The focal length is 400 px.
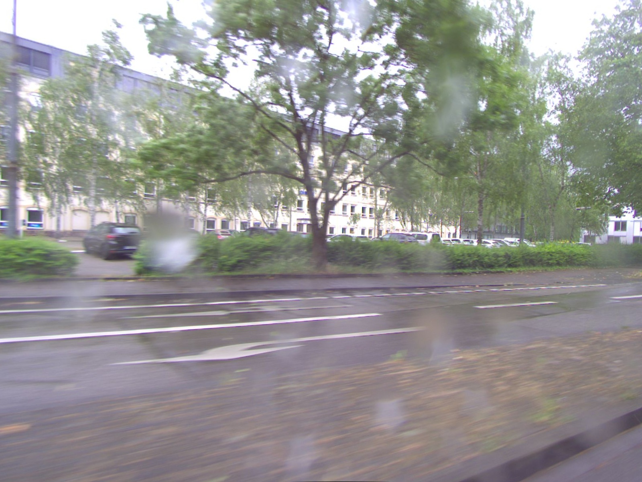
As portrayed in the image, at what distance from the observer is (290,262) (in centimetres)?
1451

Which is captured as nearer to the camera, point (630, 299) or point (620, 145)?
point (630, 299)

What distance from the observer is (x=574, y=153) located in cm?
2778

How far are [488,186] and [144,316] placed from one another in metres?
18.1

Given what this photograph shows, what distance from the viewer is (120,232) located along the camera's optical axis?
58.2 ft

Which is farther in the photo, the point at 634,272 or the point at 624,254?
the point at 624,254

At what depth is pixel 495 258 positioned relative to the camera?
20806 mm

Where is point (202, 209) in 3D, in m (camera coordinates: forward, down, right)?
(43.44, -3.23, -12.70)

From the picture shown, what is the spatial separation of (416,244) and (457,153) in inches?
206

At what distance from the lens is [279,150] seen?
13.9 meters

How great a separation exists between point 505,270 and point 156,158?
53.7 feet

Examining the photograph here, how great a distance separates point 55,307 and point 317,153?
10.5m

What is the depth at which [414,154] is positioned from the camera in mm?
13888

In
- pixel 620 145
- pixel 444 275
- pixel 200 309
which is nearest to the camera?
pixel 200 309

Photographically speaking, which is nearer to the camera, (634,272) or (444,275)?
(444,275)

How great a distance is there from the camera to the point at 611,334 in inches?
226

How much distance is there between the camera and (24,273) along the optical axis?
1117 centimetres

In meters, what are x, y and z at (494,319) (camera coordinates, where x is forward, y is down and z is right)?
(7.17, 1.40, 3.24)

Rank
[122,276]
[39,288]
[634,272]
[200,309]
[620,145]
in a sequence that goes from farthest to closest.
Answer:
[620,145]
[634,272]
[200,309]
[122,276]
[39,288]

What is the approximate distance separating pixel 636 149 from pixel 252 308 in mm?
28408

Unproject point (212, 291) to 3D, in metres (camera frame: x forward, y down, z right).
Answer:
(11.18, 1.34, -3.02)

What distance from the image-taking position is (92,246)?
2035 centimetres

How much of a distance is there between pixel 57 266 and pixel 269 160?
22.6 feet
